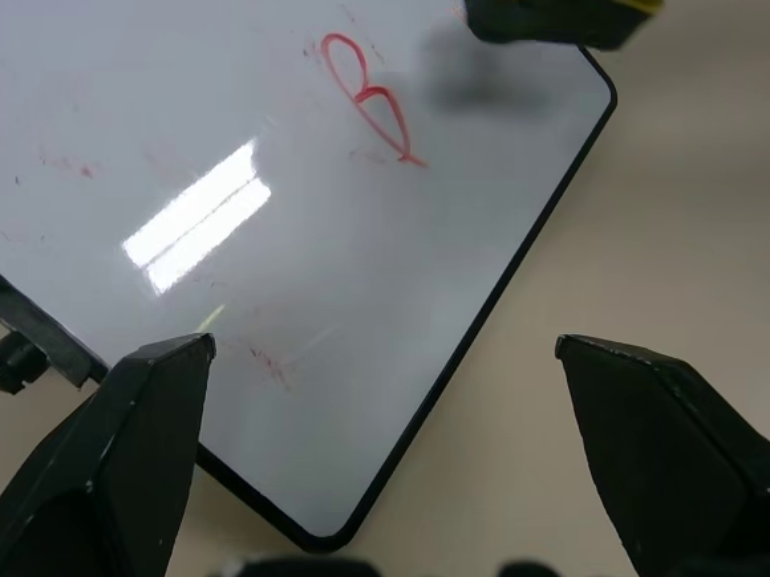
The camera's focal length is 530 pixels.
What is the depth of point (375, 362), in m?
0.185
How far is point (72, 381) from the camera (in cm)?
14.2
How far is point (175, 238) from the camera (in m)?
0.164
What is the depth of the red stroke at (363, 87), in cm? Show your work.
Real size ≈ 6.3 cm
Opposite edges: (327, 35), (418, 165)
Apparent size = sqrt((418 - 327)^2 + (165 - 35)^2) = 159 px
Depth = focal length * real size / apparent size = 530 * 6.3 / 159 = 21.0 cm
